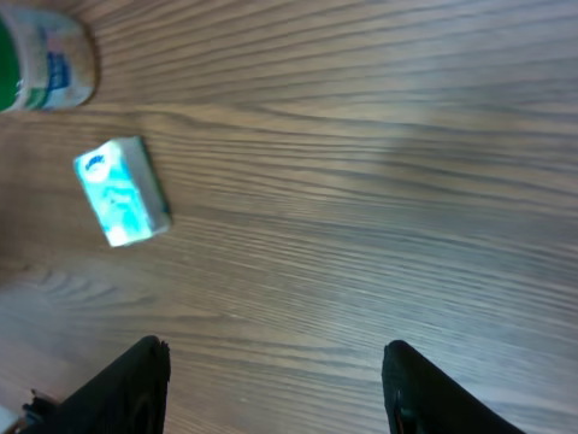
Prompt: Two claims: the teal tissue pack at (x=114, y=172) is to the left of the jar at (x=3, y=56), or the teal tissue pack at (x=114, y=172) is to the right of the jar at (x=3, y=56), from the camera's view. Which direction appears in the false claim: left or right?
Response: Left.

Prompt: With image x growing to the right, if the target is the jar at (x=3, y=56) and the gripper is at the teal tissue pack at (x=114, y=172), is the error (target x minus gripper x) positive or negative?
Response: Negative.

